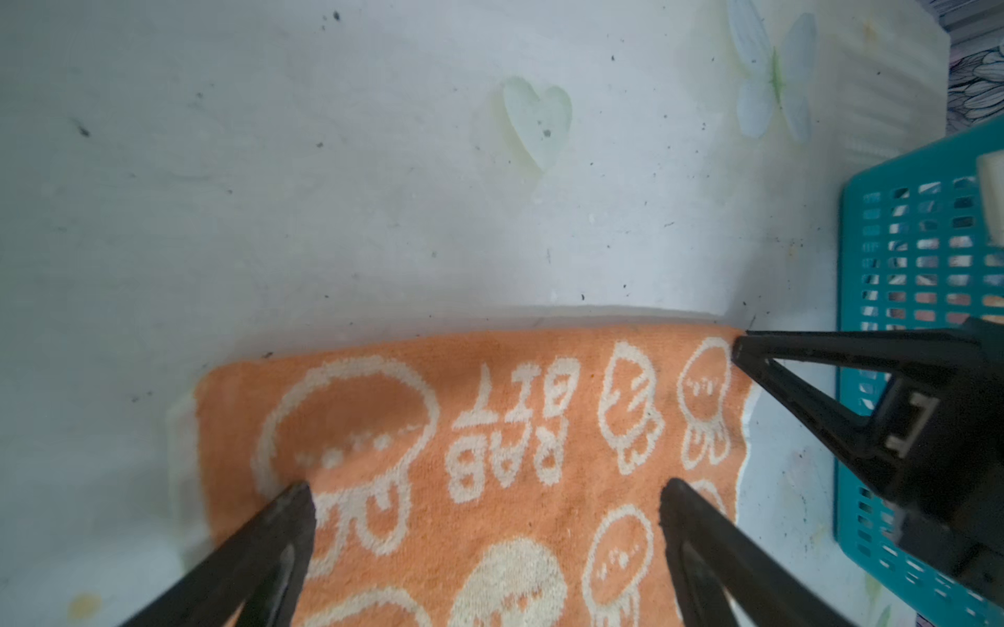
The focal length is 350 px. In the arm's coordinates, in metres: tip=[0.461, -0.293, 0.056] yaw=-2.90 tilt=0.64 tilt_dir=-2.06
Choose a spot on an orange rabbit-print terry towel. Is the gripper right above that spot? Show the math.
Orange rabbit-print terry towel: at (486, 455)
Where the gripper would land: (441, 453)
Gap right in the picture ≈ 0.018 m
Gap up in the picture ≈ -0.005 m
Picture right, in the arm's axes = (cos(yaw), sin(yaw)) = (cos(-2.90), sin(-2.90)) = (-0.971, -0.239)
Picture up, in the arm's axes = (-sin(yaw), cos(yaw)) = (0.239, -0.971)
Move = gap right * picture right + gap up * picture up = 0.018 * (-0.971, -0.239) + (-0.005) * (0.239, -0.971) = (-0.019, 0.001) m
Goal = tip + move = (0.461, -0.293) + (-0.019, 0.001) = (0.442, -0.292) m
Length of the move = sqrt((-0.019)^2 + 0.001^2) = 0.019 m
Lined up (within 0.02 m)? 0.019 < 0.02, so yes
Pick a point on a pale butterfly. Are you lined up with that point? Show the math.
Pale butterfly: at (775, 83)
Where the gripper would land: (441, 453)
Gap right in the picture ≈ 0.218 m
Gap up in the picture ≈ 0.178 m
Picture right, in the arm's axes = (cos(yaw), sin(yaw)) = (cos(-2.90), sin(-2.90)) = (-0.971, -0.239)
Picture up, in the arm's axes = (-sin(yaw), cos(yaw)) = (0.239, -0.971)
Move = gap right * picture right + gap up * picture up = 0.218 * (-0.971, -0.239) + 0.178 * (0.239, -0.971) = (-0.169, -0.225) m
Goal = tip + move = (0.461, -0.293) + (-0.169, -0.225) = (0.292, -0.518) m
Length of the move = sqrt((-0.169)^2 + (-0.225)^2) = 0.281 m
Lined up (within 0.02 m)? 0.281 >= 0.02, so no
